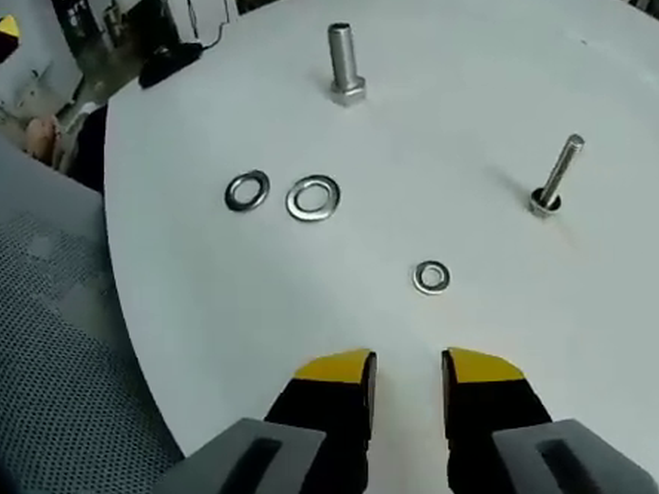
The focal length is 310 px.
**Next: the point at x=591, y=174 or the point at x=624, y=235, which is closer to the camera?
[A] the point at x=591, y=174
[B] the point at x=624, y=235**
B

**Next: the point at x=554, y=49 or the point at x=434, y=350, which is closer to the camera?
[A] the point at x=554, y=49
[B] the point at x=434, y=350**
B

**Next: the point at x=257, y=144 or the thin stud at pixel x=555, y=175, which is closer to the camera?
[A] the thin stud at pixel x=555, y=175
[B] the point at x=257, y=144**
A

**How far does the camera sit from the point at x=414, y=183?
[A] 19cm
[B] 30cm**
A

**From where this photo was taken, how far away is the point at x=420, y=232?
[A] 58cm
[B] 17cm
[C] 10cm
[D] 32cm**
B

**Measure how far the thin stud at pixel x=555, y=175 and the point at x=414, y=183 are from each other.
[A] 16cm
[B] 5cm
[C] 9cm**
C

